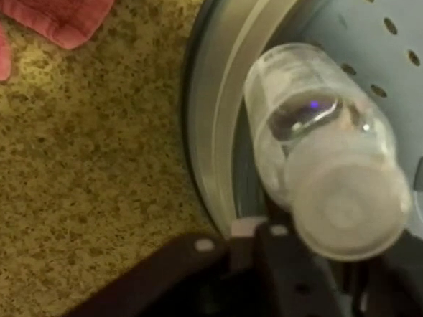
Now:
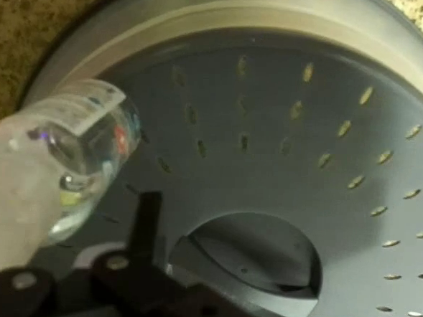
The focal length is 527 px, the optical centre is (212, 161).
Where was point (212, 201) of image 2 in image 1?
out of view
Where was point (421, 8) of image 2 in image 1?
out of view
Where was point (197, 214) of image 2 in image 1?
out of view
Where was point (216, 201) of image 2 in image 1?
out of view
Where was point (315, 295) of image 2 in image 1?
out of view
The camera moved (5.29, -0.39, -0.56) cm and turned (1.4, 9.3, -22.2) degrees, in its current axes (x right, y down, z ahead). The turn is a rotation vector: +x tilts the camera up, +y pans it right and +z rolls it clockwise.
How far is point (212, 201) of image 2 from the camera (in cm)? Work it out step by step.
Same point in image 1: out of view, so can't triangulate
Depth ≈ 21.3 cm
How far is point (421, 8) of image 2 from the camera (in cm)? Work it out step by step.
Same point in image 1: out of view, so can't triangulate
Depth ≈ 26.8 cm
